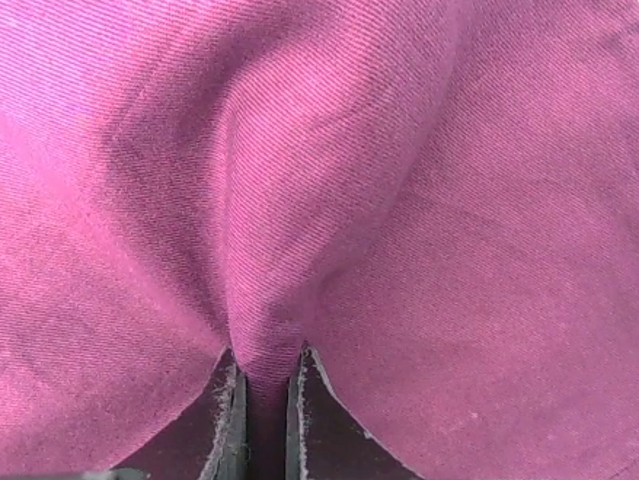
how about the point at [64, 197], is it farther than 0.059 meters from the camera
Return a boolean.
True
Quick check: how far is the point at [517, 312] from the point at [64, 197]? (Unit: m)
About 0.122 meters
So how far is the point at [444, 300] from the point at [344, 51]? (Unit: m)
About 0.073 meters
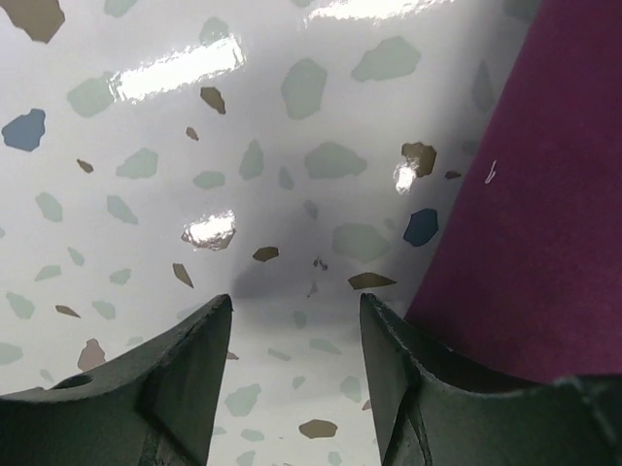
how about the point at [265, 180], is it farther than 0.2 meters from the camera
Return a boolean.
False
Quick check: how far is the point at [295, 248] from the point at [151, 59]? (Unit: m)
About 0.081 meters
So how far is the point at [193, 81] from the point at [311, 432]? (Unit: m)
About 0.169 meters
